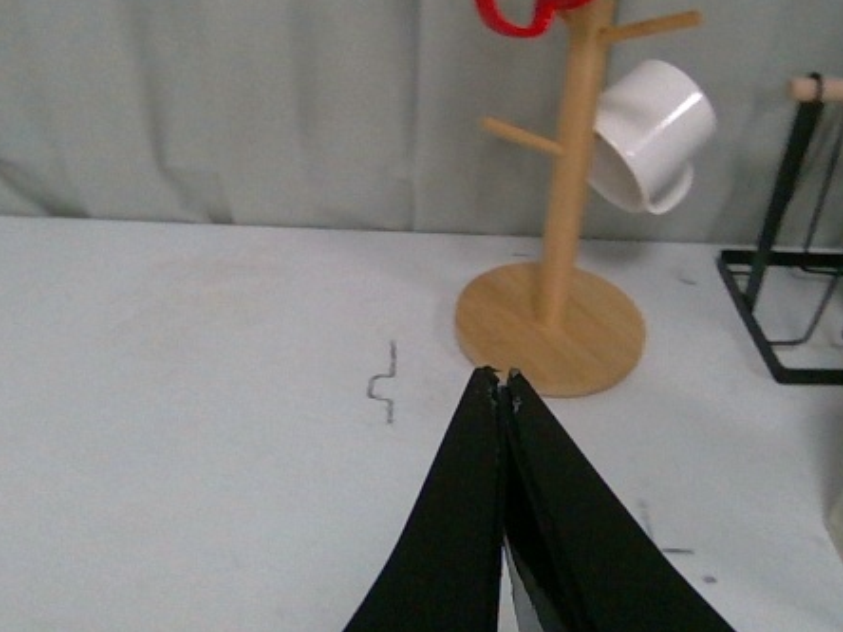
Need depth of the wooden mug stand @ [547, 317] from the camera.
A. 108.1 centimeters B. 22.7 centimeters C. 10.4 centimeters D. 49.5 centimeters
D.
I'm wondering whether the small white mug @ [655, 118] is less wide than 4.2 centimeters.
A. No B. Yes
A.
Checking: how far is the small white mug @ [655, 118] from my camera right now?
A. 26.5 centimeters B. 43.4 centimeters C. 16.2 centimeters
B.
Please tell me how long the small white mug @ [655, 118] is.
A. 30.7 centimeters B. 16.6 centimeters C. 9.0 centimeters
C.
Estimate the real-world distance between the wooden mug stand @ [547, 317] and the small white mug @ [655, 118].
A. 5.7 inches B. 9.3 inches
A.
